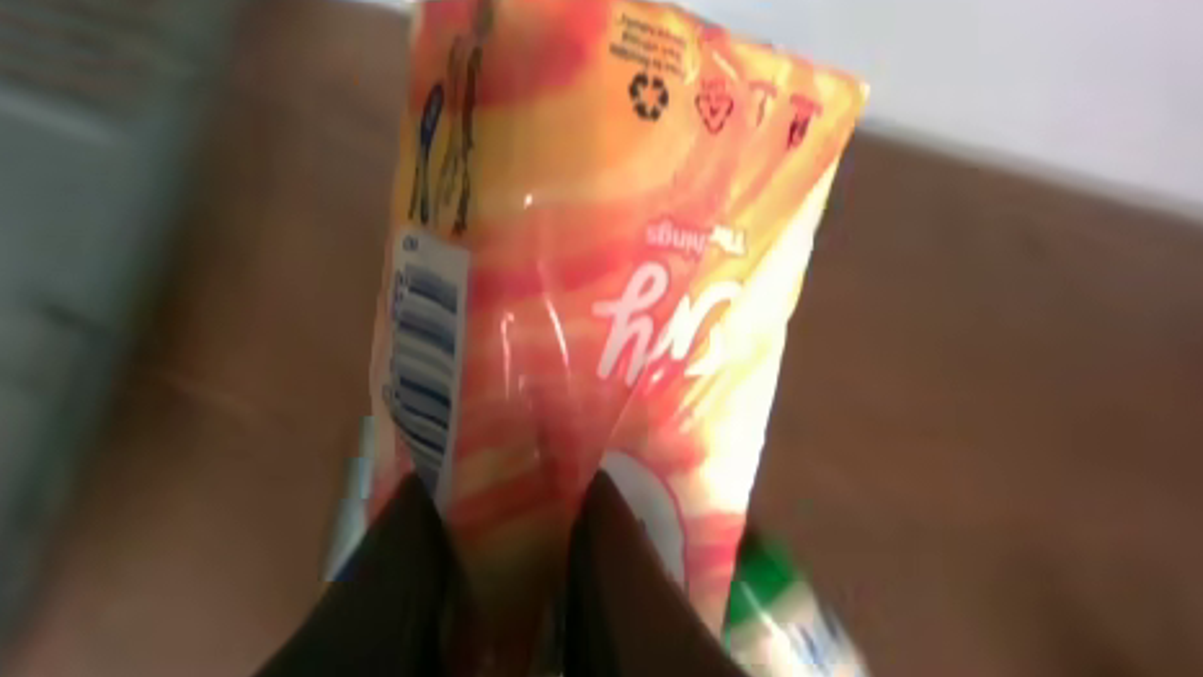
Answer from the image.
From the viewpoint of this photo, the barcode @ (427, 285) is 8.2 centimeters away.
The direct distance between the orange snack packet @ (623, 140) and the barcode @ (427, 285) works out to 2.3 centimeters.
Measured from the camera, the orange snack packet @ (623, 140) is 7.7 centimeters away.
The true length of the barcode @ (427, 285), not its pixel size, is 2.4 centimeters.
